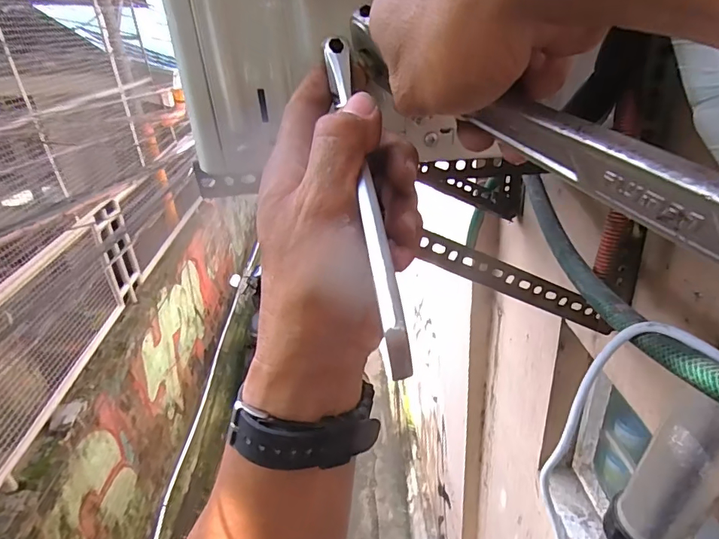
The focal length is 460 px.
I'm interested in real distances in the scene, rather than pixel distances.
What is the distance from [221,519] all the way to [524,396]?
2.738ft

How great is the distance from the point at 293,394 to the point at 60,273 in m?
2.760

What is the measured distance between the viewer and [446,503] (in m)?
1.849

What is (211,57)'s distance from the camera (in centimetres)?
29.1

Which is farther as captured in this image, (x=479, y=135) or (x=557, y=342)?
(x=557, y=342)

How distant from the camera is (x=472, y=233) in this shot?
1.004 m

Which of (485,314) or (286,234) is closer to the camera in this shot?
(286,234)

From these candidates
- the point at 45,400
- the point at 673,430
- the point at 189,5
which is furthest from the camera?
the point at 45,400

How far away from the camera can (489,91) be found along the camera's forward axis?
6.27 inches

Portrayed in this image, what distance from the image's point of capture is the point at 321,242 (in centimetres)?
18.9

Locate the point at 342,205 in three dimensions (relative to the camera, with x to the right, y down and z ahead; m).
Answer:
(-0.007, -0.026, 0.188)

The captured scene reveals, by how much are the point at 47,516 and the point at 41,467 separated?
20.9 centimetres

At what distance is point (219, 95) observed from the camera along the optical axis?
0.301 meters

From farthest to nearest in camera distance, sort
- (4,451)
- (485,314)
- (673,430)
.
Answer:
(4,451) → (485,314) → (673,430)

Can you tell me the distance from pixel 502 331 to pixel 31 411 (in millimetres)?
2193

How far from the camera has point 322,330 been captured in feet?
0.661

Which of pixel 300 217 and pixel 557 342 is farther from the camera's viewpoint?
pixel 557 342

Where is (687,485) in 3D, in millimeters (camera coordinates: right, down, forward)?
(275, 181, 367)

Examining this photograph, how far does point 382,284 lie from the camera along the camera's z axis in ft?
0.526

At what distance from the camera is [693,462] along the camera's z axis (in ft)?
1.171

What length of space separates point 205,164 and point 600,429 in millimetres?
813

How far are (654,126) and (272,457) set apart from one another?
1.546 ft

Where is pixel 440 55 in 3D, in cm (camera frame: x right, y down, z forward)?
(2.6, -6.9, 14.8)
